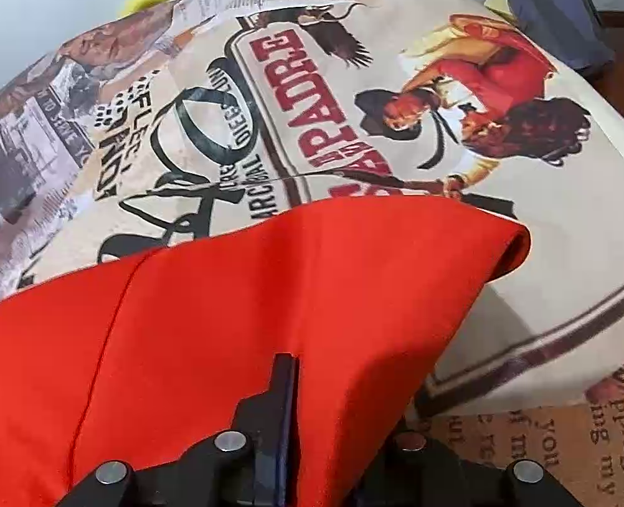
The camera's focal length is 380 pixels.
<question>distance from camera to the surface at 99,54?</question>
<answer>Close to 41.0 centimeters.</answer>
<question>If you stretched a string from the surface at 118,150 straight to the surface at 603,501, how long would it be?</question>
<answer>About 40.6 centimeters.</answer>
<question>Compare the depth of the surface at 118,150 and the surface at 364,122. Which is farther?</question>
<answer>The surface at 118,150 is the farther one.</answer>
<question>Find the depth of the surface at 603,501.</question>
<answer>Roughly 7.9 centimeters from the viewpoint.</answer>
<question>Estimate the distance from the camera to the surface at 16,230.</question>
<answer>Close to 34.8 centimeters.</answer>
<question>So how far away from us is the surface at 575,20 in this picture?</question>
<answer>The camera is 73.0 centimeters from the surface at 575,20.</answer>
